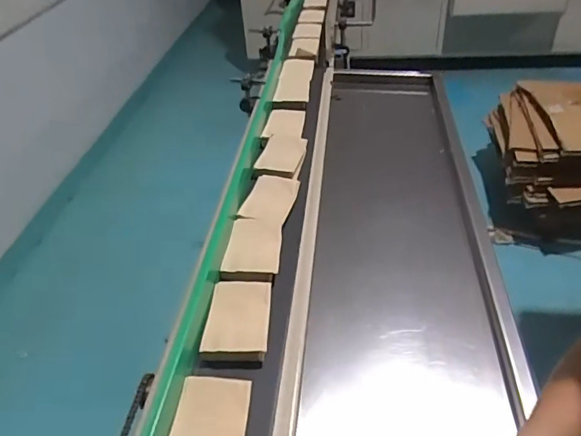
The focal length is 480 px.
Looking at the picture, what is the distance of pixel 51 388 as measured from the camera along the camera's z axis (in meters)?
2.250

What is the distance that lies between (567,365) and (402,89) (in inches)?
34.04

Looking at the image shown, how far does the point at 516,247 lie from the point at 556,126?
0.476 metres

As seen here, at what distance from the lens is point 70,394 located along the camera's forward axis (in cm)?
231.5

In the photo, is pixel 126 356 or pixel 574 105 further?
pixel 126 356

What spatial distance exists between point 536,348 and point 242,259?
1.290 m

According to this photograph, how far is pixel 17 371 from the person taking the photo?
2141mm

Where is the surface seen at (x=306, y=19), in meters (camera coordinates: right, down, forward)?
(0.049, -0.623, 1.480)

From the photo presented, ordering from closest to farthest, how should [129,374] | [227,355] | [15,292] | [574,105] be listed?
[227,355] < [574,105] < [15,292] < [129,374]

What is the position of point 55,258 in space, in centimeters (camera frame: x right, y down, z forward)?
(-113.7, 19.2, 236.5)

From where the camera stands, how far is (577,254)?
70.22 inches

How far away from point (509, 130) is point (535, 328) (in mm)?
802

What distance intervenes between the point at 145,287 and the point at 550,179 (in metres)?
1.975

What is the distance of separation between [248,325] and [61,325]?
2.048 metres

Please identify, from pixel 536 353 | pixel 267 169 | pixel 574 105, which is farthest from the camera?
pixel 574 105

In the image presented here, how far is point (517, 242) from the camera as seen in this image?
6.212 ft

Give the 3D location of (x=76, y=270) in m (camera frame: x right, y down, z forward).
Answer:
(-1.054, 0.256, 2.408)

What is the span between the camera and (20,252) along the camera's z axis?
7.325 feet

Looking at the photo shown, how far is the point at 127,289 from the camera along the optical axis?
2549 millimetres

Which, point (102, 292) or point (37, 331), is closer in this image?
point (37, 331)

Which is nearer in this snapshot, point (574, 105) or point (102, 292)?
point (574, 105)

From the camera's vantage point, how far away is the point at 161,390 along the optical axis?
0.539 metres

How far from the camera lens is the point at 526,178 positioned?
5.726 ft
